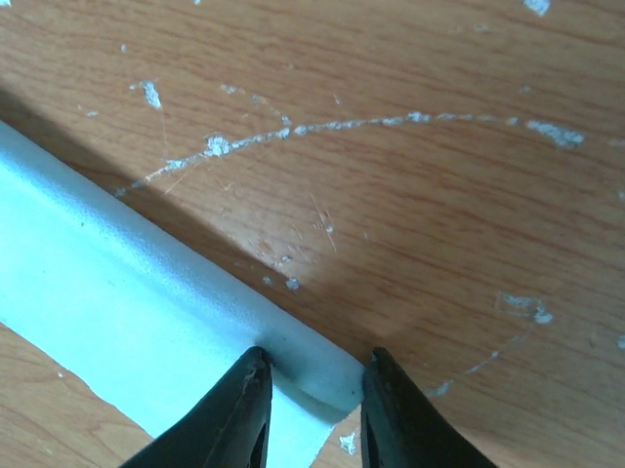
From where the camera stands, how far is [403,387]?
0.071 metres

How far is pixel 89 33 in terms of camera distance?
9.3cm

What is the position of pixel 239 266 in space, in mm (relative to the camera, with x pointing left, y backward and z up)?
(19, -99, -9)

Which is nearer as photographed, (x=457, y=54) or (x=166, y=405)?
(x=457, y=54)

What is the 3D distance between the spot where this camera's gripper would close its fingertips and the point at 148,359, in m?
0.052

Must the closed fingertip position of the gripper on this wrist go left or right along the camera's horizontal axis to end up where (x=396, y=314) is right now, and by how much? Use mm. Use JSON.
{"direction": "right", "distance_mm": 19}

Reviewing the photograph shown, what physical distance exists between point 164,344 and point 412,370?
0.068 m

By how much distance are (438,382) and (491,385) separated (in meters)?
0.012

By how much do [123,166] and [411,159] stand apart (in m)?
0.073

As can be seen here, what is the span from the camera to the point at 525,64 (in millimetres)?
73

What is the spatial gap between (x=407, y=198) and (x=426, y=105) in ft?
0.065

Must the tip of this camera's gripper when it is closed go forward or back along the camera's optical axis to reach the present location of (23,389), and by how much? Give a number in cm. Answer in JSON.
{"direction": "forward", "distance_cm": 3.6}

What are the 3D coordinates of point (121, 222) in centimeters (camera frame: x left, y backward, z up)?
(4.8, -9.5, 0.2)

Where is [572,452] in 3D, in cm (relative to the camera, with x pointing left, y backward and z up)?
(-6.1, -8.9, -5.2)

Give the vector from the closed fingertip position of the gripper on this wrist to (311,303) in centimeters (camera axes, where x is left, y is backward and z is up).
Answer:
(0.2, -0.1, 1.5)

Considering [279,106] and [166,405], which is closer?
[279,106]

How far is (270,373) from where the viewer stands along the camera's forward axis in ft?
0.285

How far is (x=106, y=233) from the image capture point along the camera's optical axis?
9.5 cm

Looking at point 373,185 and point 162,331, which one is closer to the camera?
point 373,185

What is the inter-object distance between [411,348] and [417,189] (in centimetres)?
3.9

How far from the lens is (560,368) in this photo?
0.279ft

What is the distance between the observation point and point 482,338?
8.8cm

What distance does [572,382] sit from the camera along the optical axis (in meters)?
0.085

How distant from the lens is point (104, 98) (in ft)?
0.317

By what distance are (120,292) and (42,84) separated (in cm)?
5.9
